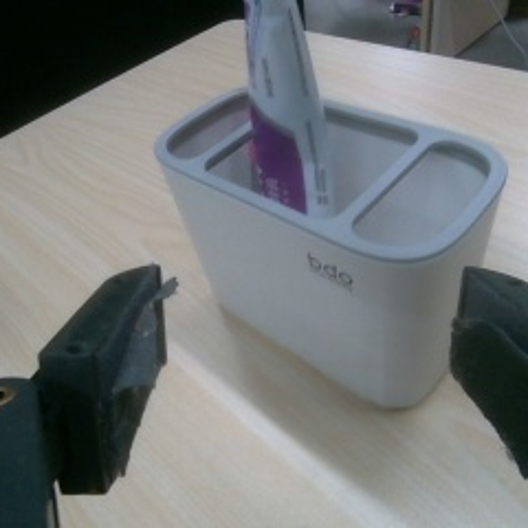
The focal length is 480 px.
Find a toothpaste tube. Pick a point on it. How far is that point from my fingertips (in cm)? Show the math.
Where the fingertips would meet: at (303, 291), depth ~ 11.2 cm
Toothpaste tube: at (287, 111), depth ~ 18.8 cm
Ahead = object depth - fingertip depth = 18.8 - 11.2 = 7.6 cm
Right of the fingertips ~ 0.0 cm
Down from the fingertips ~ -6.6 cm
Distance = sqrt(ahead**2 + right**2 + down**2) = sqrt(7.6**2 + 0.0**2 + (-6.6)**2) = 10.1 cm
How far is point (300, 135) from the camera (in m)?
0.20
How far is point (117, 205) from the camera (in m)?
0.39
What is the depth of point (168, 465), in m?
0.24
